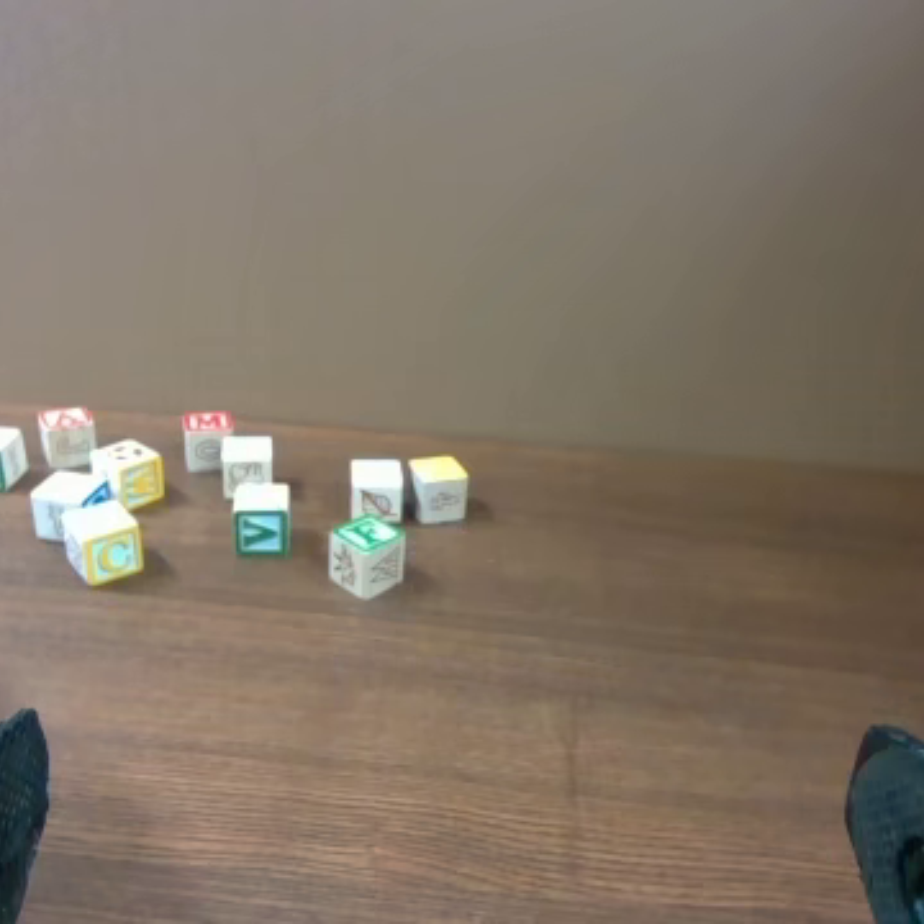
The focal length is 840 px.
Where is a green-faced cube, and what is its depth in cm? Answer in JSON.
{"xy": [368, 540], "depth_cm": 43.6}
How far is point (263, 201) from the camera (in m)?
0.572
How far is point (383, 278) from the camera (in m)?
0.593
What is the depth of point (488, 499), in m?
0.552
